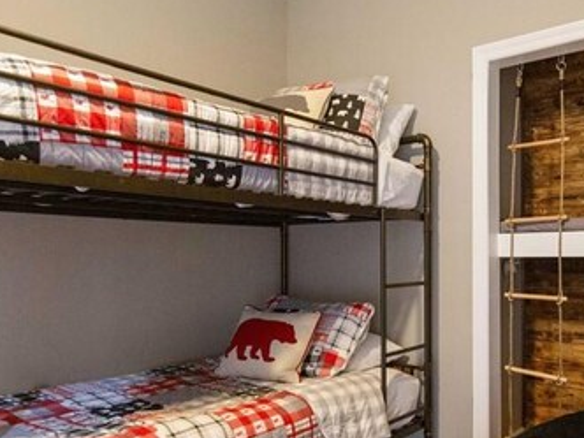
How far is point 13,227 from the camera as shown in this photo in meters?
2.39

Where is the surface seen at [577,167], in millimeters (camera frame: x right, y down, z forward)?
(1486, -271, 2755)

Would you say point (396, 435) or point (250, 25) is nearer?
point (396, 435)

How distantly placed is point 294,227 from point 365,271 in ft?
1.87

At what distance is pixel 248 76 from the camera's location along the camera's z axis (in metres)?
3.33

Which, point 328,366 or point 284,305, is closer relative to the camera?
point 328,366

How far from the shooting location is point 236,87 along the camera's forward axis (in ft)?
10.7

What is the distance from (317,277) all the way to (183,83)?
160cm

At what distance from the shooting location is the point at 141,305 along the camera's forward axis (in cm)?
276

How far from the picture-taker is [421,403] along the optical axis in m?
2.57

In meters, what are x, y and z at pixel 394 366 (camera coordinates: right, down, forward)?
(0.50, 0.72, 2.63)

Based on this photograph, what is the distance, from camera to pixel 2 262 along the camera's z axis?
7.73ft

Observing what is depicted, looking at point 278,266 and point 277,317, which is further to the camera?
point 278,266

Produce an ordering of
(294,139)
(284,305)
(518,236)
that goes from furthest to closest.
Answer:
(284,305)
(518,236)
(294,139)

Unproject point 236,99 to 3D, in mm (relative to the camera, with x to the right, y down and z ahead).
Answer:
(-170, -392, 1981)

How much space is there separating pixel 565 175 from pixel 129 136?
2188mm

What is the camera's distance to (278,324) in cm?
253

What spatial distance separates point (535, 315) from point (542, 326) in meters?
0.07

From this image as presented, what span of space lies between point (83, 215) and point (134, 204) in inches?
11.8

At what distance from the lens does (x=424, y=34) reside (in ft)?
9.37

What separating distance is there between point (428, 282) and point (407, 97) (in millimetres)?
970

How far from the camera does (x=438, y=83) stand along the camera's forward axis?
9.11 feet

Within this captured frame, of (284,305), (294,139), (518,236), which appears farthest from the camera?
(284,305)
